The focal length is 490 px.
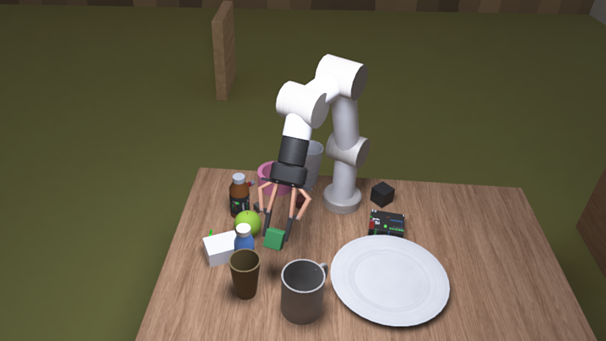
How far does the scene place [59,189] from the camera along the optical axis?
2.31 metres

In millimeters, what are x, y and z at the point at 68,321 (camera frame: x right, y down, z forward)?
(-821, 529, 1728)

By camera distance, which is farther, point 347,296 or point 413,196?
point 413,196

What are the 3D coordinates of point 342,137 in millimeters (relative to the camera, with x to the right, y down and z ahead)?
(92, -78, 1154)

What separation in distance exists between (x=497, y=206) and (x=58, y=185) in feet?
6.38

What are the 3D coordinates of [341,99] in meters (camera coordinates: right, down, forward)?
(0.083, -0.153, 1.056)

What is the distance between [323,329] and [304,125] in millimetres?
418

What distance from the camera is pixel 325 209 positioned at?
51.58 inches

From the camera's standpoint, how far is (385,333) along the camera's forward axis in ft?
3.30

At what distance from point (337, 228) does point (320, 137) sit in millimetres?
1549

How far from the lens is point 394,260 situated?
1.17 m

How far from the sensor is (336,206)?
1.28 meters

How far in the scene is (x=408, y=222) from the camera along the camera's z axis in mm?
1281

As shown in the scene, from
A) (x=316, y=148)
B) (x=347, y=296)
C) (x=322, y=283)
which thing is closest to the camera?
(x=322, y=283)

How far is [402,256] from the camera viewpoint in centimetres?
117.5

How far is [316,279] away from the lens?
1.04 meters

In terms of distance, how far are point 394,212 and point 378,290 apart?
281mm

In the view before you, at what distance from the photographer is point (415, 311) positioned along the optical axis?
1.04 metres

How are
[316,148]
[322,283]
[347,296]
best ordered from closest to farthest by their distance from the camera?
[322,283], [347,296], [316,148]

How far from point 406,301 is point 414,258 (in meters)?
0.13

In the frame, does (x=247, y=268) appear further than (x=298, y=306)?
Yes

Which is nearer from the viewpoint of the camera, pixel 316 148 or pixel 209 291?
pixel 209 291

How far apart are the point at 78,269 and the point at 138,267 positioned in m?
0.23
